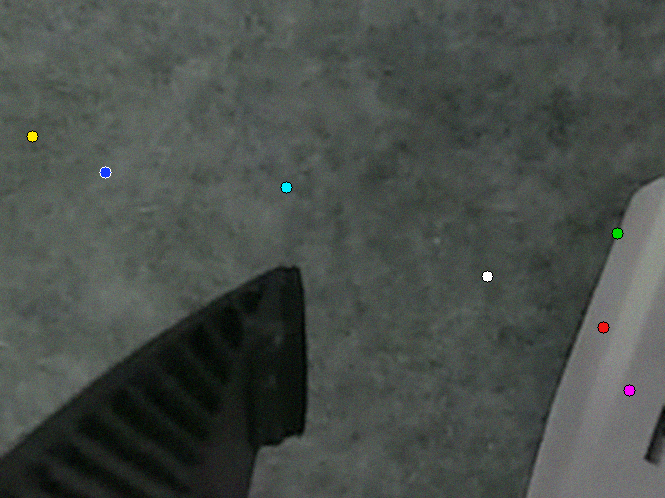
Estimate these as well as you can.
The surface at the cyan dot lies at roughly 5.9 inches from the camera.
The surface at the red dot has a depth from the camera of 5.5 inches.
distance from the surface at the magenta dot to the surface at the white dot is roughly 1.0 inches
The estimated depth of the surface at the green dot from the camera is 5.8 inches.
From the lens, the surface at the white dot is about 5.9 inches away.
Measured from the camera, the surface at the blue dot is 5.9 inches away.
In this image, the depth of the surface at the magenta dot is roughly 5.3 inches.
